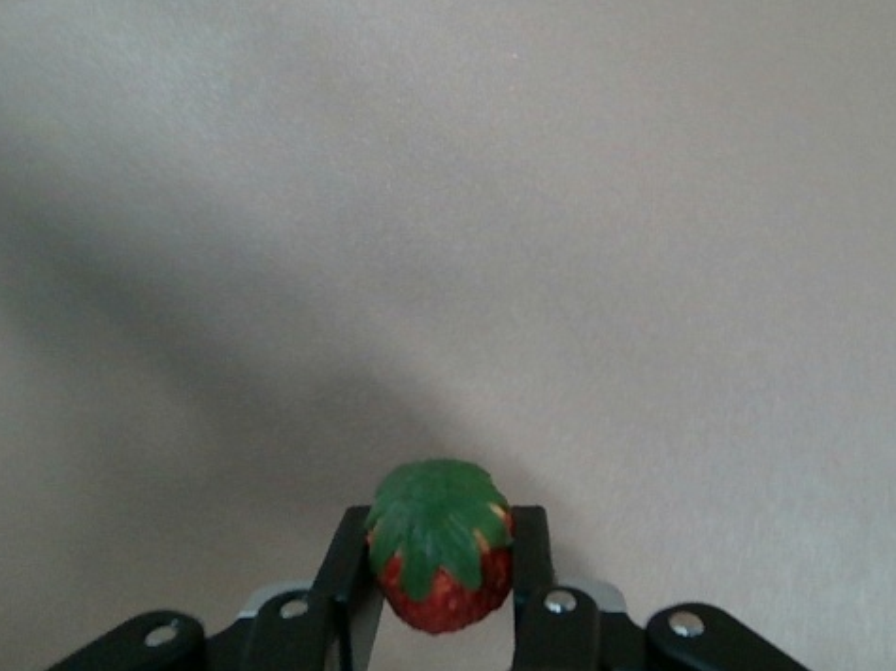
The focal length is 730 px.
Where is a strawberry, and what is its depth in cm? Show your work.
Location: (438, 523)
Edge pixels: (439, 460), (439, 632)
Apparent size = 632 - 460 = 172 px
True size ~ 3.2 cm
Depth = focal length * true size / apparent size = 730 * 3.2 / 172 = 13.6 cm
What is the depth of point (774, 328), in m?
0.200
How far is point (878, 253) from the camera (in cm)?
20.2
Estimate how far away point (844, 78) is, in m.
0.213
